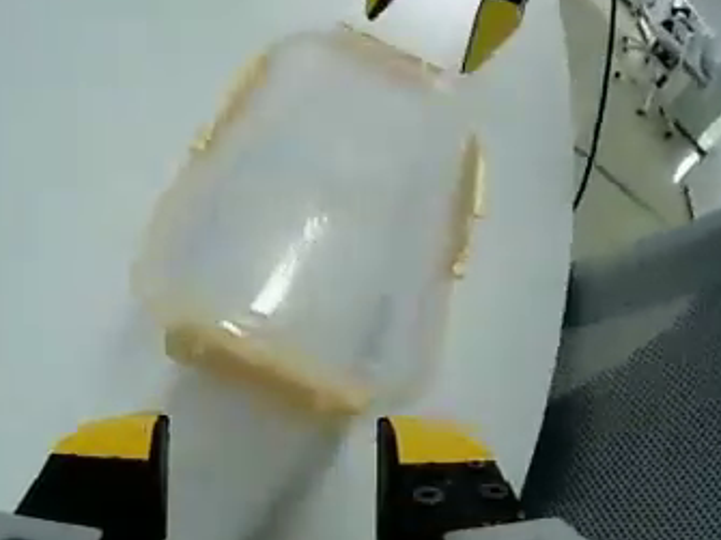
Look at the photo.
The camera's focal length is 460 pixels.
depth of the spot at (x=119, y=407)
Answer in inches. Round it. 7 inches
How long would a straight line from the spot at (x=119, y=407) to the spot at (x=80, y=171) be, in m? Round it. 0.13 metres
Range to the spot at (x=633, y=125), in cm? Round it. 256 centimetres
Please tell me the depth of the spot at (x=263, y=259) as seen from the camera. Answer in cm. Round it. 23 centimetres
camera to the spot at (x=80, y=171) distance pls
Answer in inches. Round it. 8 inches
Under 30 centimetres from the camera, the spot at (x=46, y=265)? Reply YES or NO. YES
